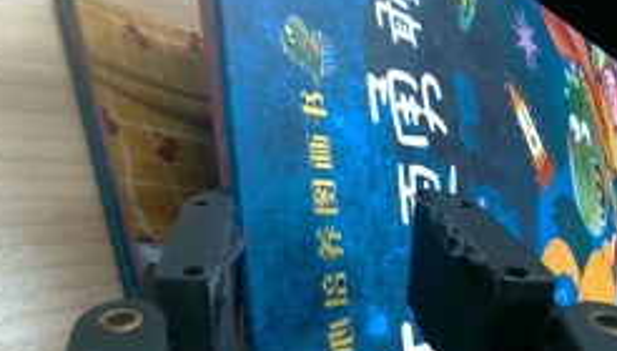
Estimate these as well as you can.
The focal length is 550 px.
What's the distance to the spot at pixel <309, 41> from the camera position?
[A] 0.210 m
[B] 0.116 m
[C] 0.689 m
[D] 0.380 m
-> B
Does the camera see the spot at pixel <397, 131> from a shorter distance than the spot at pixel <512, 176>?
[A] No
[B] Yes
-> B
What's the 3D distance the spot at pixel <309, 41> to the spot at pixel <397, 131>?
[A] 0.047 m
[B] 0.032 m
-> B
From this vantage point, how far off is the spot at pixel <244, 251>?
[A] 0.088 m
[B] 0.057 m
-> A
How much distance lies between the spot at pixel <244, 251> and the spot at pixel <362, 181>, point to point?
[A] 0.036 m
[B] 0.011 m
[C] 0.006 m
[D] 0.020 m
-> A
